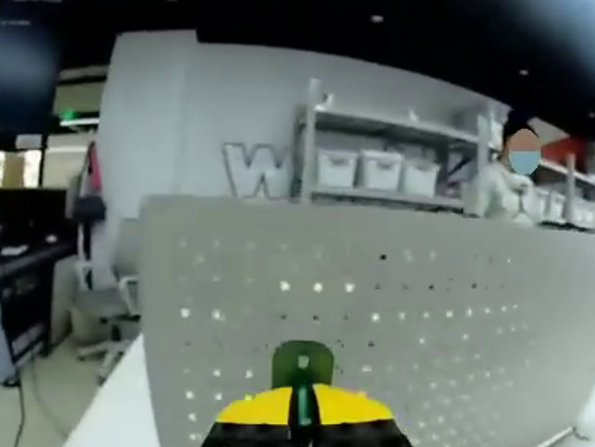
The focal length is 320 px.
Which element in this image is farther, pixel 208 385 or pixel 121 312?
pixel 121 312

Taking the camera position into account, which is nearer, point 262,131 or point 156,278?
point 156,278

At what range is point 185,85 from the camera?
7.930 ft

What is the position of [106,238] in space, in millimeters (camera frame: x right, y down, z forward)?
(-1556, 109, 2301)

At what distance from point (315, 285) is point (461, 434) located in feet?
0.904

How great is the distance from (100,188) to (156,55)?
123.4 centimetres

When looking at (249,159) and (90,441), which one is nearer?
(90,441)

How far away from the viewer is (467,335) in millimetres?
275

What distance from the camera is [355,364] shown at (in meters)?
0.258

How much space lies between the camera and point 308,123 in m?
2.092

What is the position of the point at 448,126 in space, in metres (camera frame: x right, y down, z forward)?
(1.538, -1.001, 2.929)

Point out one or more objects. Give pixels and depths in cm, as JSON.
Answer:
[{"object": "green hook", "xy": [303, 367], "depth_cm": 11.5}, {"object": "white perforated mounting plate", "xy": [414, 320], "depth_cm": 26.4}]

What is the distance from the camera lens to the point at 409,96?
285.9cm

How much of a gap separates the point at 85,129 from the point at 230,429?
368.8 cm

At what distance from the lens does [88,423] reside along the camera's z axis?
1.231 feet

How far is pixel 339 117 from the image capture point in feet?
7.379

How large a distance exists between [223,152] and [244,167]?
0.736 feet

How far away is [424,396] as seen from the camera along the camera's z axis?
27.3 cm
